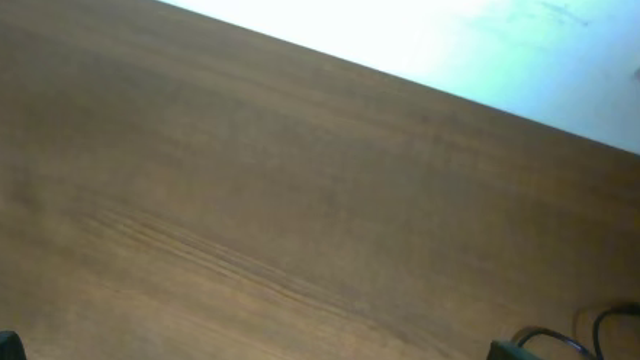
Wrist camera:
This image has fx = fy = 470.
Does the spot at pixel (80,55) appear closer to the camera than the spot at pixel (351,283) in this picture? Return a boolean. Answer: false
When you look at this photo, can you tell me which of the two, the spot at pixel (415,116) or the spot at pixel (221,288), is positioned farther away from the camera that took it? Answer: spot at pixel (415,116)
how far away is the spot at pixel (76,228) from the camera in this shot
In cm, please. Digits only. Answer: 56.9
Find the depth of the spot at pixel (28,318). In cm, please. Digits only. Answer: 50.3
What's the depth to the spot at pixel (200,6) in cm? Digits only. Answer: 79.1
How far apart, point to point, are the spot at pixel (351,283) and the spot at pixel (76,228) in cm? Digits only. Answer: 36.1
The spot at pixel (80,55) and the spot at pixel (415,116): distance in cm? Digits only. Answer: 54.2
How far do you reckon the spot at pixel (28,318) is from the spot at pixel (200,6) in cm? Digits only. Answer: 55.8
